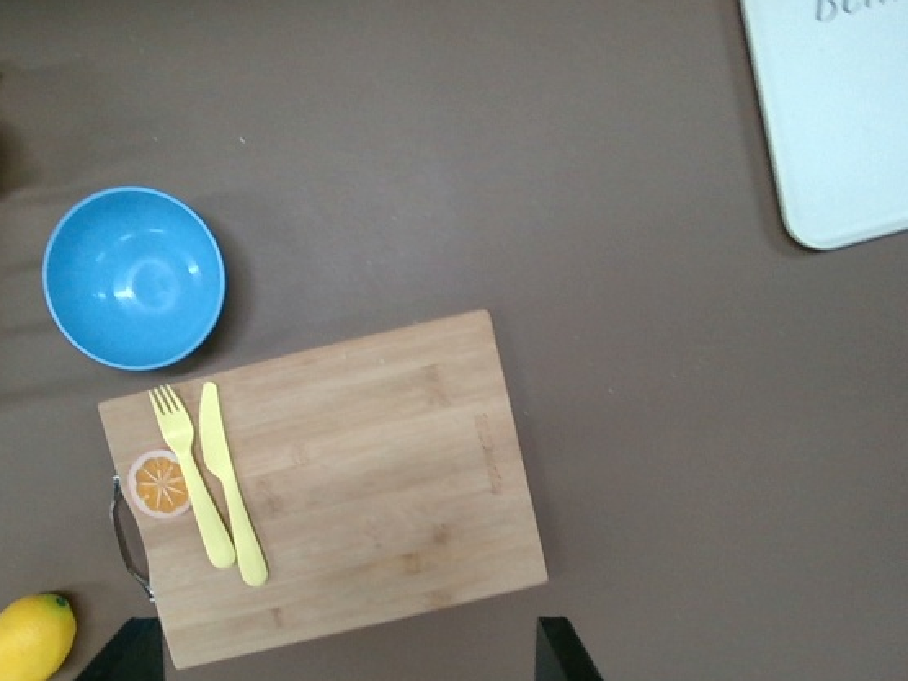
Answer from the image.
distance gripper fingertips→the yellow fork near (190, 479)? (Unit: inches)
roughly 15.0 in

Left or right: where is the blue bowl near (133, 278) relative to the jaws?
Hmm, left.

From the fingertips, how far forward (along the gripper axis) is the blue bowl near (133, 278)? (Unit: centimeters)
About 35.1 cm, forward only.

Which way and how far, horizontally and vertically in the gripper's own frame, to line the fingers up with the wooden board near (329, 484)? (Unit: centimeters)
Shift 4.1 cm to the left and 4.5 cm down.

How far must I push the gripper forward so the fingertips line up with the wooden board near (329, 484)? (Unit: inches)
14.0 in from the fingertips.

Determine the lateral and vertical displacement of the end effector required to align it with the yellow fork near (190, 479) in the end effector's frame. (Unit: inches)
To line the gripper up with the yellow fork near (190, 479) in its own frame, it should move 6.0 in to the left and 1.5 in down.

